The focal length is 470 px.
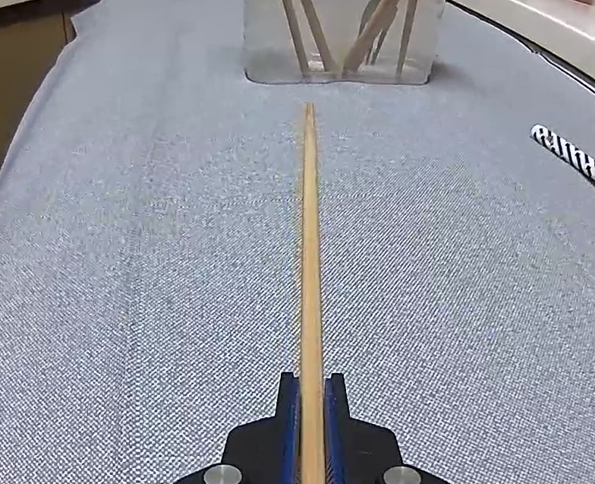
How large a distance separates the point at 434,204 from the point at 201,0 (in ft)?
1.594

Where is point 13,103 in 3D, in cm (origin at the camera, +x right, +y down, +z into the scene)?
(-52.5, -26.1, 72.0)

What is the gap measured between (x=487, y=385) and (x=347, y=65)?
258 mm

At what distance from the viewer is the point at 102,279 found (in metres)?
0.166

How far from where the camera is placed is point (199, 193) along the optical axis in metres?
0.212

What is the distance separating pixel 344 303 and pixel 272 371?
0.127 ft

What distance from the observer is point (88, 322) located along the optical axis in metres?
0.149

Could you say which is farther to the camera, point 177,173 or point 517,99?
point 517,99

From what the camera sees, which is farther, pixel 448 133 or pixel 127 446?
pixel 448 133

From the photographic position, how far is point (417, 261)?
0.599 feet

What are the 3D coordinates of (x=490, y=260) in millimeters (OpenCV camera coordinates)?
(82, 7, 186)

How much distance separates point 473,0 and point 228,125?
1.578 ft

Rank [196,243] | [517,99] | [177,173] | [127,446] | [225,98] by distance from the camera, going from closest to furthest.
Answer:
1. [127,446]
2. [196,243]
3. [177,173]
4. [225,98]
5. [517,99]

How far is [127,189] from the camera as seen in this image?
8.32 inches

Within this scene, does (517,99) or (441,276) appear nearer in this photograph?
(441,276)

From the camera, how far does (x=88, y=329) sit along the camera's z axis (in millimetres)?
147

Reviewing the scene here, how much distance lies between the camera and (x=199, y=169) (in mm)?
227

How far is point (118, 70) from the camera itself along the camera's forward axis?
0.344 metres

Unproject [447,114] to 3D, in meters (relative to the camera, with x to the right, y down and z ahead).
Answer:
(0.101, -0.088, 0.299)

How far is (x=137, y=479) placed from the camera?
10.9 centimetres

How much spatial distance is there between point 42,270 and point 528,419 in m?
0.186

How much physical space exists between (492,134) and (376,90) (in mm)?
90

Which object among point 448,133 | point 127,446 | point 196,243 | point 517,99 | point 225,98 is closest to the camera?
point 127,446
